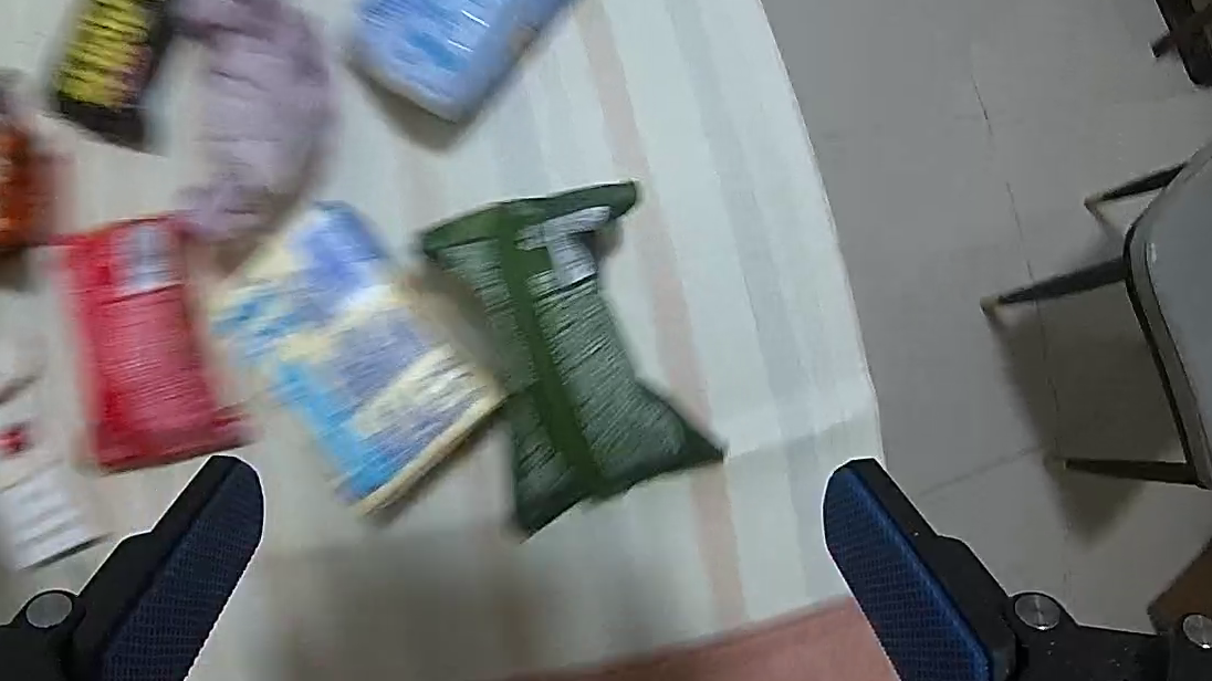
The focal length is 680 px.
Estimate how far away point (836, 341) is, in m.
0.257
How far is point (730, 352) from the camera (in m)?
0.257
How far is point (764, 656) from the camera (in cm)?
23.8
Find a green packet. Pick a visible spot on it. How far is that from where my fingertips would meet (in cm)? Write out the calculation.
Where the fingertips would meet: pixel (551, 455), depth: about 12.9 cm
Green packet: pixel (570, 337), depth: about 22.5 cm
Ahead = object depth - fingertip depth = 22.5 - 12.9 = 9.6 cm
Right of the fingertips: about 0.7 cm
Down from the fingertips: about -1.4 cm
Total distance = sqrt(ahead^2 + right^2 + down^2) = sqrt(9.6^2 + 0.7^2 + (-1.4)^2) = 9.7 cm
